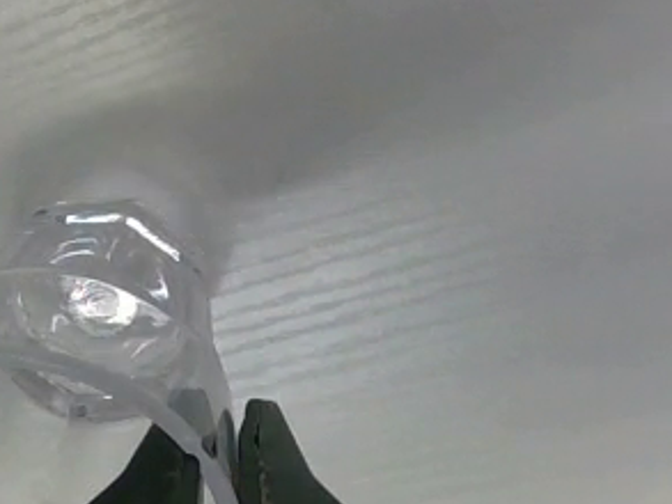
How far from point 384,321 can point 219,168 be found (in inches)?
2.02

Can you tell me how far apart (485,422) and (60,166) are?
11.5cm

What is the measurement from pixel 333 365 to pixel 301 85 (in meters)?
0.065

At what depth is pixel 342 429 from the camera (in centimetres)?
21.6

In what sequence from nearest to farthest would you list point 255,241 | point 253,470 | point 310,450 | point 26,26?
point 253,470 → point 26,26 → point 255,241 → point 310,450

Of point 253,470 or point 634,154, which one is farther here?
point 634,154

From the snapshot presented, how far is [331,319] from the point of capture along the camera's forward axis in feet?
0.669

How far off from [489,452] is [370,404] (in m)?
0.032

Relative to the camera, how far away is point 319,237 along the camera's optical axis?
0.196 meters

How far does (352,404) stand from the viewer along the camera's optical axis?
213 mm

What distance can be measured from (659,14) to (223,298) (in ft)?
0.341

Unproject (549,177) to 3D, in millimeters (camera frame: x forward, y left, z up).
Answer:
(194, -43, 15)

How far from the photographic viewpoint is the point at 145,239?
0.616 feet

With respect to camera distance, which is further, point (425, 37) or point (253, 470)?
point (425, 37)

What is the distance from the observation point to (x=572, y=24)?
0.598ft

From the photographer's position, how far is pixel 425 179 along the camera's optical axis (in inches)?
7.58

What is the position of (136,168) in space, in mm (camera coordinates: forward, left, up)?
(187, 42, 18)

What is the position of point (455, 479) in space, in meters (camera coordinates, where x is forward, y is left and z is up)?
(0.223, -0.029, -0.056)

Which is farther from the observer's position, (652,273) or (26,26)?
(652,273)

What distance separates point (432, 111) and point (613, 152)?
0.038 metres

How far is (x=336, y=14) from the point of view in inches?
7.00

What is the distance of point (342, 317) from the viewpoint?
0.204m

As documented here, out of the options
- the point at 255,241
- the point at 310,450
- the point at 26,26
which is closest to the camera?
the point at 26,26
